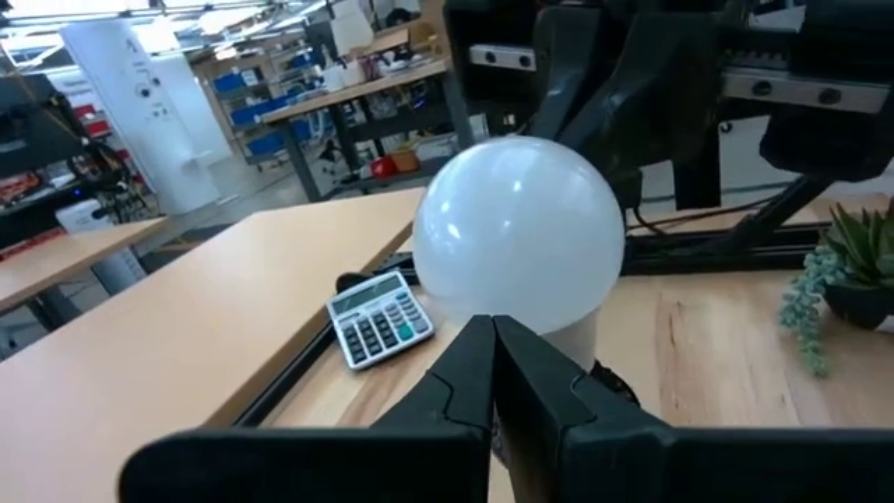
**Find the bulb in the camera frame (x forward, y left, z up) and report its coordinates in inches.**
[4.8, -0.7, 0.3]

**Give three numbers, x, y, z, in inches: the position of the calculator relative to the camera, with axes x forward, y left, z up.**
[24.7, 3.8, -3.5]

